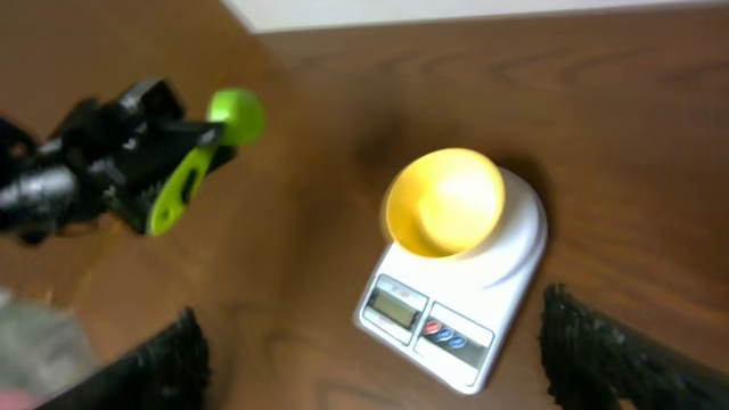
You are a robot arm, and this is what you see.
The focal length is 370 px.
(1) Looking at the picture, what's the actual width of the bowl?
Solution: The bowl has a width of 4.8 inches.
(2) Estimate the camera's range to the bowl.
Solution: As far as I can tell, the bowl is 15.7 inches from the camera.
